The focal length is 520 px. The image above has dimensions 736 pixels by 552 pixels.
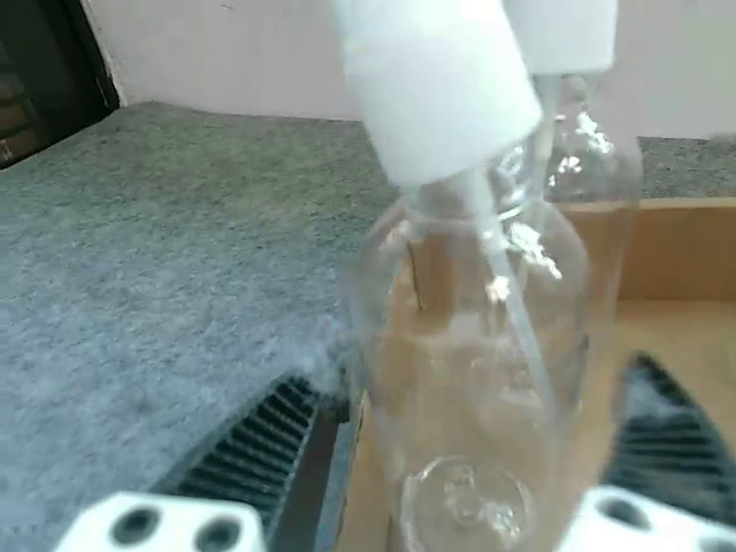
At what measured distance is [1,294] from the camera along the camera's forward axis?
25.2 centimetres

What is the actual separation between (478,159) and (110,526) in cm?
7.0

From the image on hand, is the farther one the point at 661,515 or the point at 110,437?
the point at 110,437

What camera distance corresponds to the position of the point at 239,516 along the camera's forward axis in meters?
0.07

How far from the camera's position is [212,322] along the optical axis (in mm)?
218

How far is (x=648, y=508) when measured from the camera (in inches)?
2.61

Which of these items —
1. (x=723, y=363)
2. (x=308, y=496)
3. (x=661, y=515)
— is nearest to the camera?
(x=661, y=515)

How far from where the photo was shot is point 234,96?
40.6 cm

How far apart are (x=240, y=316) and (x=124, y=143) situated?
24.5 centimetres

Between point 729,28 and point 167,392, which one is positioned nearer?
point 167,392

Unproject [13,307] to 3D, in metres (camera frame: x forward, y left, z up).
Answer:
(0.243, 0.165, -0.015)

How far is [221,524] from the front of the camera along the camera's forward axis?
0.244 feet

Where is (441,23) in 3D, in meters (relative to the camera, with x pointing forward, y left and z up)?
(0.061, -0.009, 0.029)

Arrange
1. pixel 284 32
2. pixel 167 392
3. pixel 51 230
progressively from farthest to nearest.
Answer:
pixel 284 32, pixel 51 230, pixel 167 392

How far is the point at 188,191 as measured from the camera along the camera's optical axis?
0.32 meters

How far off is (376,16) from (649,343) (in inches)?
6.26

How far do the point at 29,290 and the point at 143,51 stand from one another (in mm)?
250

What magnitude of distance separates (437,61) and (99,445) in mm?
171

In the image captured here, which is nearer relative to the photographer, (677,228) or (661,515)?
(661,515)

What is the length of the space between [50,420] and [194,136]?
0.25m

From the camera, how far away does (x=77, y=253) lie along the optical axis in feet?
0.90

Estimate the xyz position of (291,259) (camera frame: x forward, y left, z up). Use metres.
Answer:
(0.247, 0.036, 0.007)

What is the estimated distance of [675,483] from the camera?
2.84 inches
